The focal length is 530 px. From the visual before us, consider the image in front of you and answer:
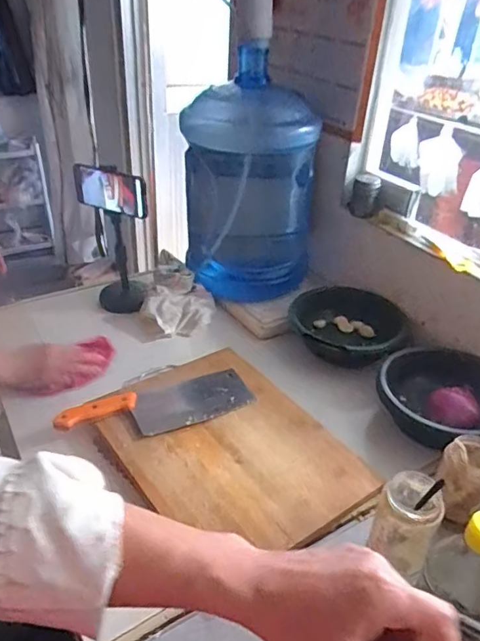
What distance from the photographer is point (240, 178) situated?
1.094m

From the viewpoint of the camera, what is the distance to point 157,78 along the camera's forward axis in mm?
2087

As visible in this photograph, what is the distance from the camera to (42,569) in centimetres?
30.3

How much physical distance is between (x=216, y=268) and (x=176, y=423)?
18.16 inches

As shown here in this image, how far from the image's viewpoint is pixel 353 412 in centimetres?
96.2

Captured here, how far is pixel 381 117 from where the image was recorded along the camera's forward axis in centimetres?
102.1

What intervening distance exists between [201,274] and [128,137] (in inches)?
63.38

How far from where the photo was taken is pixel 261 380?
34.63 inches

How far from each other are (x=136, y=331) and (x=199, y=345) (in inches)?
4.94

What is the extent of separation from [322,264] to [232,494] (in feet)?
2.141

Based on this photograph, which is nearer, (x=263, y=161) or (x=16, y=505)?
(x=16, y=505)

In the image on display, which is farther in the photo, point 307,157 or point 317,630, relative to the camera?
point 307,157

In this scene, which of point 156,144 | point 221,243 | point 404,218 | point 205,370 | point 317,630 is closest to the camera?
point 317,630

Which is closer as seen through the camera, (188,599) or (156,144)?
(188,599)

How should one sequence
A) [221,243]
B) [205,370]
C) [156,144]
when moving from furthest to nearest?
1. [156,144]
2. [221,243]
3. [205,370]

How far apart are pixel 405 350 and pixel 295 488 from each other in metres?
0.343

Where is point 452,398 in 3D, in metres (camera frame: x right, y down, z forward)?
(0.321, 0.119, 0.786)

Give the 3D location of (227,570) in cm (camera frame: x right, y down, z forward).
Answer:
(-0.8, 15.3, 31.9)

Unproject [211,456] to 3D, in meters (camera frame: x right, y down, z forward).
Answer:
(-0.040, 0.191, 0.738)

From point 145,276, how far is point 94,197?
0.737 feet

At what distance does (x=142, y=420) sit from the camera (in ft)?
2.600

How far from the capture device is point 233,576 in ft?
1.041

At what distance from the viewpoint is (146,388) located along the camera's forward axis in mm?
860
